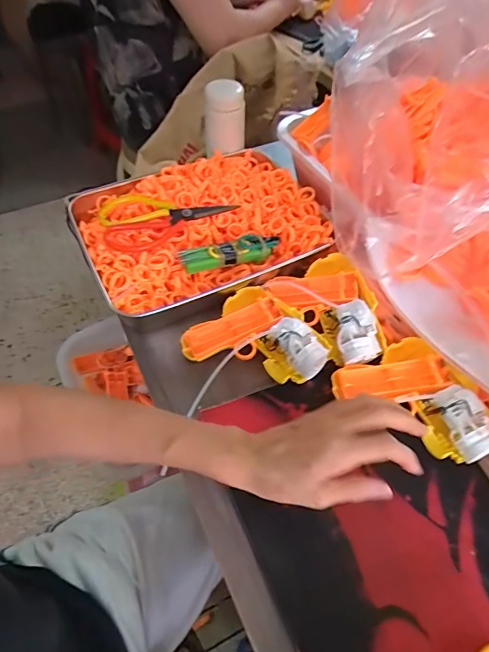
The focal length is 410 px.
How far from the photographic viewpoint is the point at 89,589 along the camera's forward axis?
42.3cm

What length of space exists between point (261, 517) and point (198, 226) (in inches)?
13.62

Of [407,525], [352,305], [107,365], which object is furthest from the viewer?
[107,365]

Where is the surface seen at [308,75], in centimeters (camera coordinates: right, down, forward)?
(12.9, -50.7, 83.4)

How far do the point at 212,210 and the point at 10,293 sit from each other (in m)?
1.170

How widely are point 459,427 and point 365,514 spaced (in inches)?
4.79

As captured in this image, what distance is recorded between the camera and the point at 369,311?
0.453 metres

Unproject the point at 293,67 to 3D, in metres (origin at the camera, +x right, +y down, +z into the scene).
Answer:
(0.096, -0.506, 0.809)

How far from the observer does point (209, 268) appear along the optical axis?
19.73 inches

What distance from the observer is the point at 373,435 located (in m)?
0.329

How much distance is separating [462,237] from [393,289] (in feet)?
0.322

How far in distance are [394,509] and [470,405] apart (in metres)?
0.124

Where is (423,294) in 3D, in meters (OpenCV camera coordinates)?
(0.197, -0.035, 0.455)

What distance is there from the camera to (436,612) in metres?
0.337

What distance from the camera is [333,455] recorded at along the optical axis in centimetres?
32.0

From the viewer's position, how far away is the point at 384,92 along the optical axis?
36.7cm

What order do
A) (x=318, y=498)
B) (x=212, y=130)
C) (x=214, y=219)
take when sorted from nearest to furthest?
1. (x=318, y=498)
2. (x=214, y=219)
3. (x=212, y=130)

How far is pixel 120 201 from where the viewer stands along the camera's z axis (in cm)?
53.5

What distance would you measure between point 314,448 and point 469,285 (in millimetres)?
253

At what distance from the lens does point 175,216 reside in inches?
20.60

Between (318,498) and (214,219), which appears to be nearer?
(318,498)

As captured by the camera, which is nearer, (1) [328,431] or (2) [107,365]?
(1) [328,431]

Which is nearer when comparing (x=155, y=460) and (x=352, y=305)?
(x=155, y=460)
